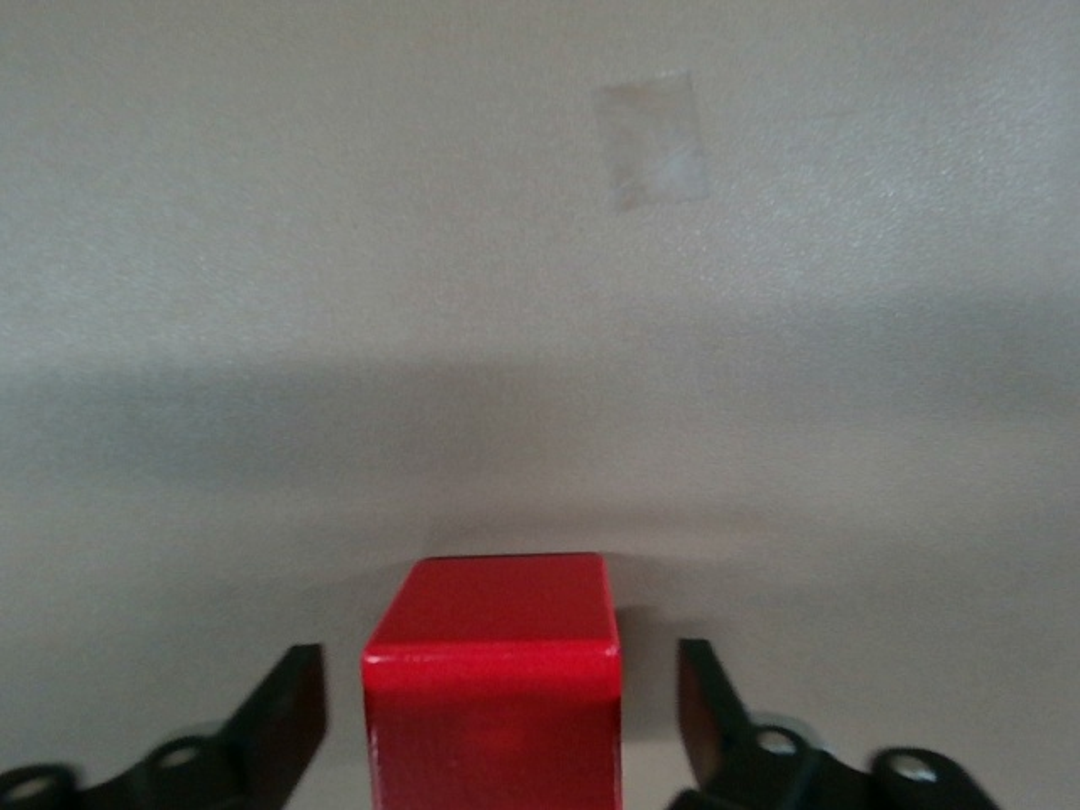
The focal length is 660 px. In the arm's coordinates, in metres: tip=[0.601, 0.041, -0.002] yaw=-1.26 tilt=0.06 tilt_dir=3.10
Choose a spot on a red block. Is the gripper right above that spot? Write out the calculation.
Red block: pixel (493, 675)
Where the gripper would land: (504, 659)
Gap right in the image ≈ 0.002 m
Gap up in the image ≈ 0.018 m (measured parallel to the ground, though from here the point appears below the landing spot)
Image right, in the arm's axes = (cos(yaw), sin(yaw)) = (cos(-1.26), sin(-1.26)) = (0.306, -0.952)
Image up, in the arm's axes = (-sin(yaw), cos(yaw)) = (0.952, 0.306)
Move = gap right × image right + gap up × image up = 0.002 × (0.306, -0.952) + 0.018 × (0.952, 0.306) = (0.018, 0.004) m
Goal = tip + move = (0.601, 0.041) + (0.018, 0.004) = (0.619, 0.045) m
Distance to move = √(0.018² + 0.004²) = 0.018 m
Lined up (within 0.02 m)? 0.018 < 0.02, so yes
